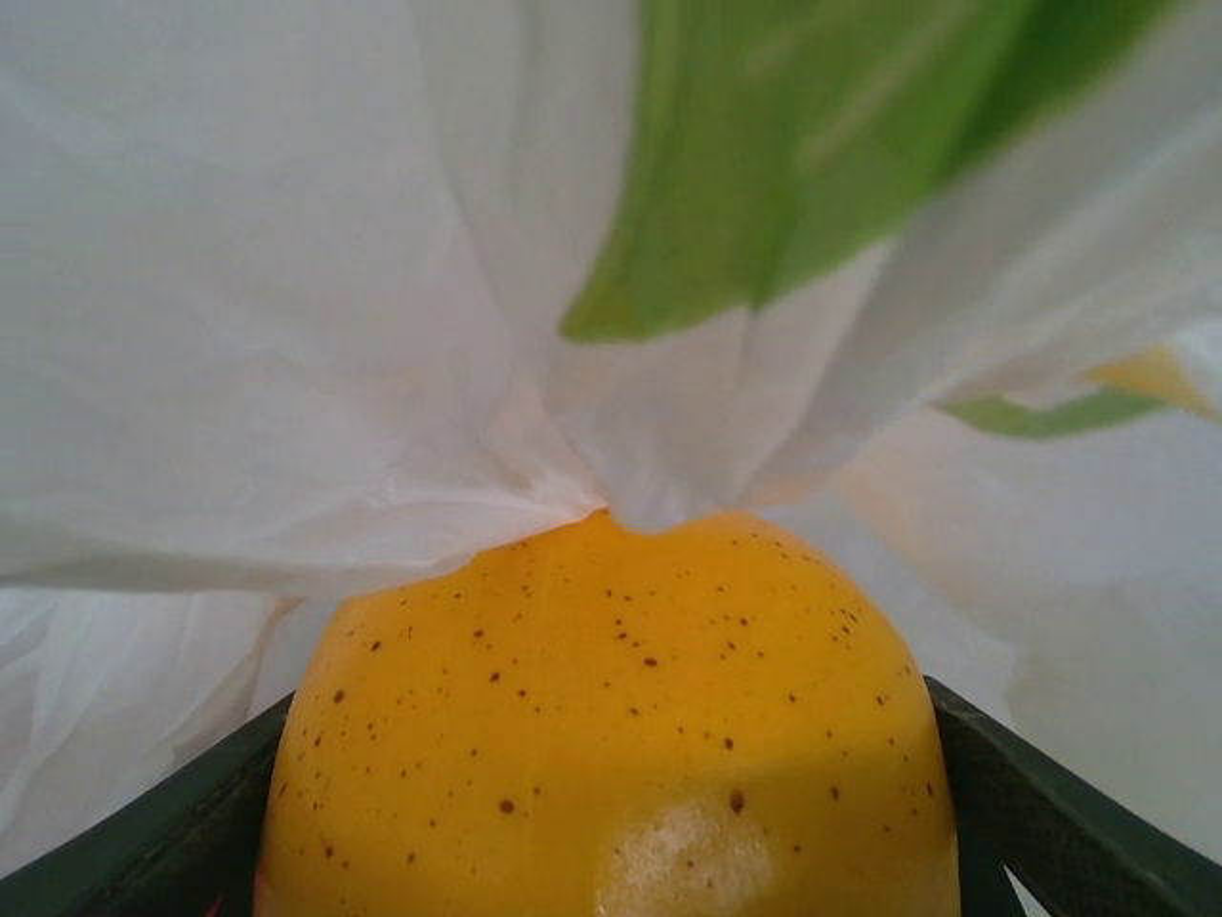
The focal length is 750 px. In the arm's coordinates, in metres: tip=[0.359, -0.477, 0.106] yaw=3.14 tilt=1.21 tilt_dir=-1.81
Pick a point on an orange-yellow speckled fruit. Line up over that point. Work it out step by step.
Orange-yellow speckled fruit: pixel (611, 736)
Spot straight below the gripper: (619, 719)
Error right in the picture: about -0.018 m
Error up in the picture: about -0.012 m
Picture right, in the arm's axes = (cos(yaw), sin(yaw)) = (cos(3.14), sin(3.14)) = (-1.000, 0.002)
Picture up, in the arm's axes = (-sin(yaw), cos(yaw)) = (-0.002, -1.000)
Move = error right * picture right + error up * picture up = -0.018 * (-1.000, 0.002) + (-0.012) * (-0.002, -1.000) = (0.018, 0.012) m
New position = tip + move = (0.359, -0.477) + (0.018, 0.012) = (0.377, -0.465) m
Length of the move = sqrt(0.018^2 + 0.012^2) = 0.022 m
Lined up before the move (within 0.02 m)? 0.022 >= 0.02, so no
